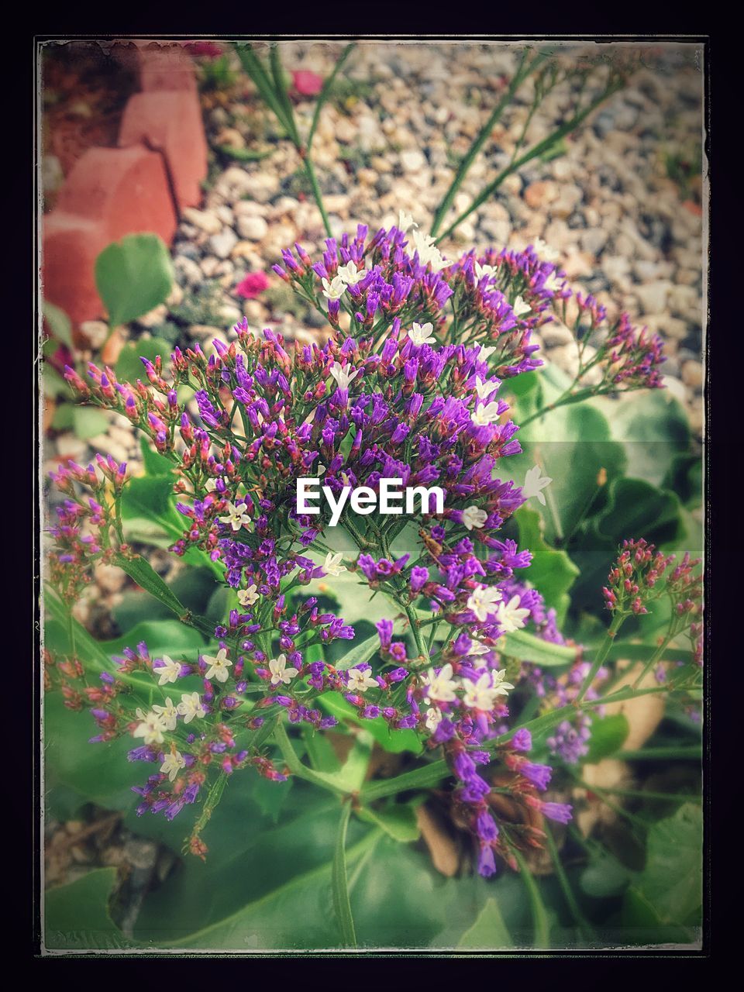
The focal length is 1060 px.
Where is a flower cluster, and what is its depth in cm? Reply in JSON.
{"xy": [279, 549], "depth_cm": 42.4}
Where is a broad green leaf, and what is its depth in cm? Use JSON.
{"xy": [669, 881], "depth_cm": 45.0}
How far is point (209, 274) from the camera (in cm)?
44.3
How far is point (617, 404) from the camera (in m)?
0.45
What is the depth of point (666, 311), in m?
0.45
